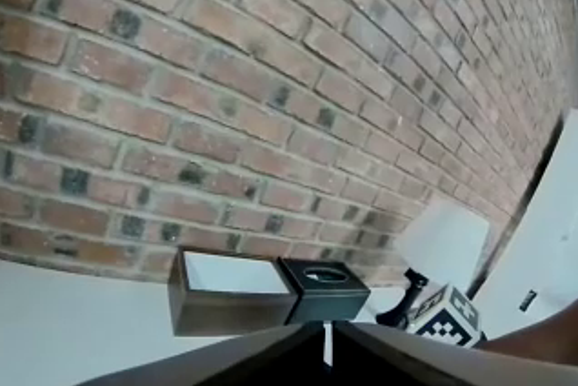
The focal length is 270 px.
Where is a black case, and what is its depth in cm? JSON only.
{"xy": [337, 299], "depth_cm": 55.8}
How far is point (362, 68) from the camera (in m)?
0.526
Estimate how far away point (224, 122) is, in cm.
42.9
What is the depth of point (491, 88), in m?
0.809
